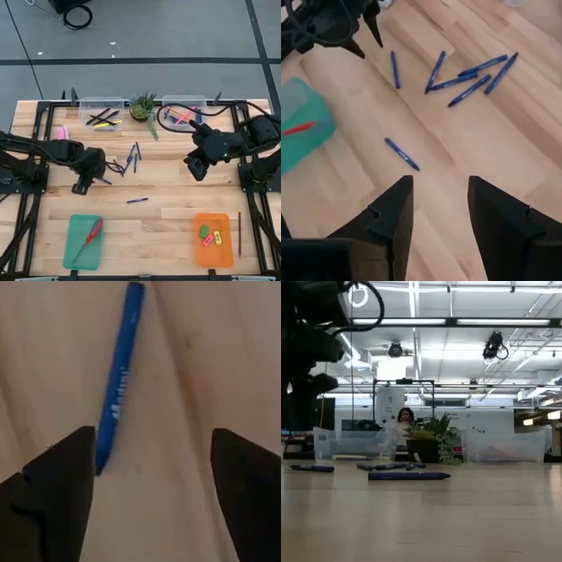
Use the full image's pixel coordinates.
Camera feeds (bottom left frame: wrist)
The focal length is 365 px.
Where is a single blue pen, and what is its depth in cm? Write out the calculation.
Location: (116, 378)
Edges: (98, 475), (137, 282)
Span in pixels = sqrt((137 - 98)^2 + (475 - 282)^2) = 197 px
True span: about 9.0 cm
Distance = focal length * true span / span in pixels = 365 * 9.0 / 197 = 16.7 cm
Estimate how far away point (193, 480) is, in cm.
17.1
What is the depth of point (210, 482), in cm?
17.1
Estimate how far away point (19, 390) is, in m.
0.169
